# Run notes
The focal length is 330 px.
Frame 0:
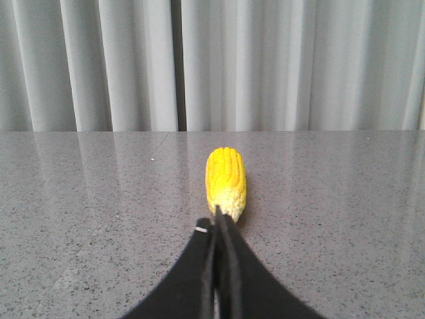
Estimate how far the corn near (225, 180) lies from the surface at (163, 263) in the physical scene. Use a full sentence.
As the crow flies, the surface at (163, 263) to the corn near (225, 180) is 0.11 m.
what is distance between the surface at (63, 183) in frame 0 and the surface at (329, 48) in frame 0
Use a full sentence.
Going straight from the surface at (63, 183) in frame 0 to the surface at (329, 48) in frame 0 covers 0.58 m.
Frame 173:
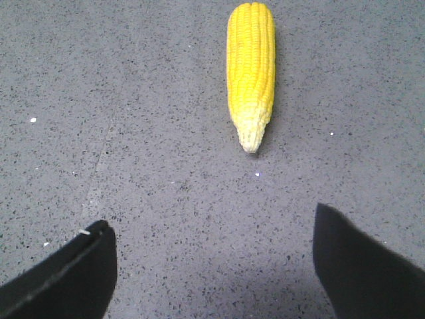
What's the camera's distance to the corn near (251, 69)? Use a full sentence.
The corn near (251, 69) is at a depth of 0.31 m.
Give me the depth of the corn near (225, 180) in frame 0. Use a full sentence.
The camera is separated from the corn near (225, 180) in frame 0 by 0.36 m.
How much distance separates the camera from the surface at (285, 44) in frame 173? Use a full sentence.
The distance between the lens and the surface at (285, 44) in frame 173 is 0.39 m.
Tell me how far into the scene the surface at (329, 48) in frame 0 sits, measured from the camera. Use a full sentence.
The surface at (329, 48) in frame 0 appears at a camera distance of 0.70 m.
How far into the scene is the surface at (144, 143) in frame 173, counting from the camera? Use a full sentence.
The surface at (144, 143) in frame 173 lies at roughly 0.32 m from the camera.
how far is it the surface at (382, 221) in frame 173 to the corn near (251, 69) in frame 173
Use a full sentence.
The corn near (251, 69) in frame 173 lies at a distance from the surface at (382, 221) in frame 173 of about 0.17 m.
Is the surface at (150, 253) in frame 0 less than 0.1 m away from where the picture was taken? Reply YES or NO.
NO
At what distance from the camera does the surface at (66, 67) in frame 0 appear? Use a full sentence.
Relative to the camera, the surface at (66, 67) in frame 0 sits at a depth of 0.76 m.
